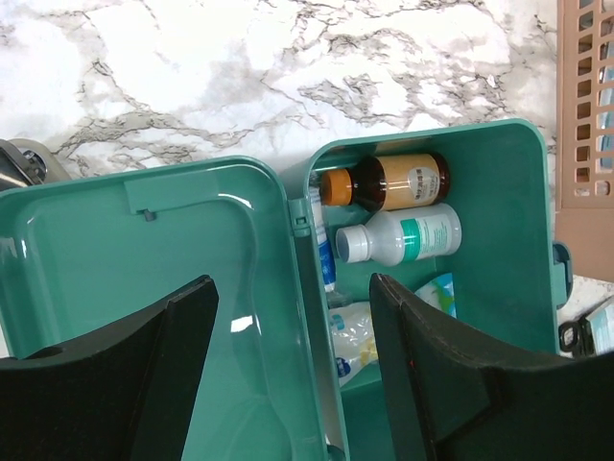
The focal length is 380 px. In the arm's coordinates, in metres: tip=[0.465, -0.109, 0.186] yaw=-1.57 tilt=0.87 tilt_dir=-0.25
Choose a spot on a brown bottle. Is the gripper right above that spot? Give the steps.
Brown bottle: at (395, 181)
Spot straight below the gripper: (266, 264)
Gap right in the picture ≈ 0.109 m
Gap up in the picture ≈ 0.052 m
Picture right, in the arm's axes = (cos(yaw), sin(yaw)) = (cos(-1.57), sin(-1.57)) = (0.001, -1.000)
Picture up, in the arm's axes = (-sin(yaw), cos(yaw)) = (1.000, 0.001)
Move = gap right × picture right + gap up × picture up = 0.109 × (0.001, -1.000) + 0.052 × (1.000, 0.001) = (0.052, -0.109) m
Target = tip + move = (0.465, -0.109) + (0.052, -0.109) = (0.517, -0.218) m
Distance to move = √(0.052² + (-0.109)²) = 0.121 m
Lined up (within 0.02 m)? 0.121 ≥ 0.02, so no
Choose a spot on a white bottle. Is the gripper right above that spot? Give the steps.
White bottle: at (414, 234)
Spot straight below the gripper: (266, 264)
Gap right in the picture ≈ 0.127 m
Gap up in the picture ≈ 0.012 m
Picture right, in the arm's axes = (cos(yaw), sin(yaw)) = (cos(-1.57), sin(-1.57)) = (0.001, -1.000)
Picture up, in the arm's axes = (-sin(yaw), cos(yaw)) = (1.000, 0.001)
Move = gap right × picture right + gap up × picture up = 0.127 × (0.001, -1.000) + 0.012 × (1.000, 0.001) = (0.012, -0.127) m
Target = tip + move = (0.465, -0.109) + (0.012, -0.127) = (0.477, -0.236) m
Distance to move = √(0.012² + (-0.127)²) = 0.128 m
Lined up (within 0.02 m)? 0.128 ≥ 0.02, so no
